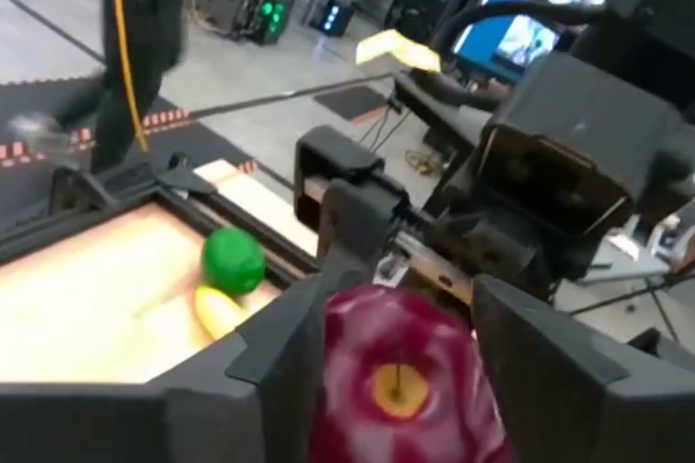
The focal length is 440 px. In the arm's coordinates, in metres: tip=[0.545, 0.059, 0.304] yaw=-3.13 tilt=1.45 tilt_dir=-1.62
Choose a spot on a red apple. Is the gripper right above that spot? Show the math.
Red apple: pixel (407, 406)
Spot straight below the gripper: (390, 307)
Error right in the picture ~ 0.010 m
Error up in the picture ~ -0.018 m
Picture right, in the arm's axes = (cos(yaw), sin(yaw)) = (cos(-3.13), sin(-3.13)) = (-1.000, -0.012)
Picture up, in the arm's axes = (-sin(yaw), cos(yaw)) = (0.012, -1.000)
Move = error right * picture right + error up * picture up = 0.010 * (-1.000, -0.012) + (-0.018) * (0.012, -1.000) = (-0.010, 0.018) m
Target = tip + move = (0.545, 0.059) + (-0.010, 0.018) = (0.535, 0.077) m
Distance to move = sqrt((-0.010)**2 + 0.018**2) = 0.021 m
Lined up (within 0.02 m)? 0.021 >= 0.02, so no
